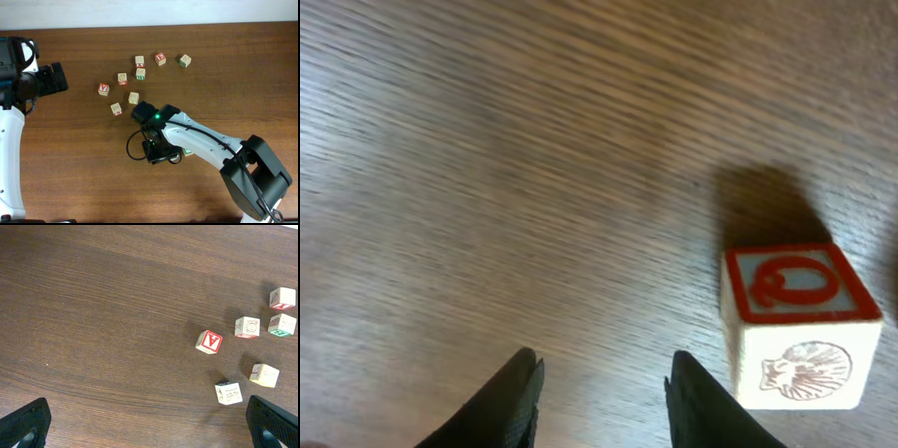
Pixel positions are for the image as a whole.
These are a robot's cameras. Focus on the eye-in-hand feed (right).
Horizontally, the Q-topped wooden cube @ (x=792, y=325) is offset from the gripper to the right.
